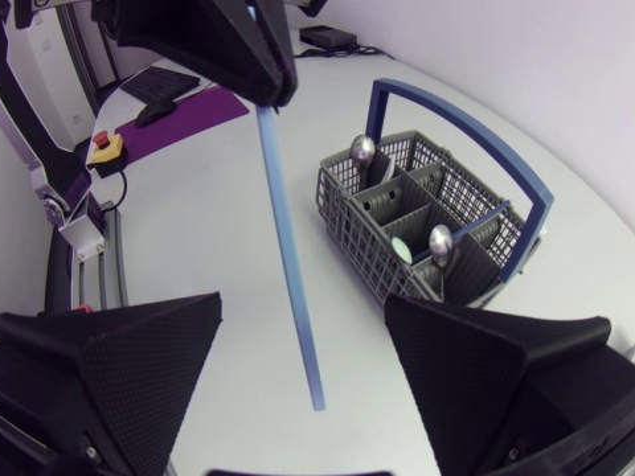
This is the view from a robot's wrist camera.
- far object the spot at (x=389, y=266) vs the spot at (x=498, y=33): spot at (x=498, y=33)
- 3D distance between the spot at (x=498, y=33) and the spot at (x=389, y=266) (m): 0.674
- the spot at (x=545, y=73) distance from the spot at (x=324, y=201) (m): 0.610
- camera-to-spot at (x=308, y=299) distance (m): 0.356
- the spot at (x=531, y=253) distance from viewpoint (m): 0.244
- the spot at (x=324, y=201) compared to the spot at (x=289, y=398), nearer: spot at (x=289, y=398)
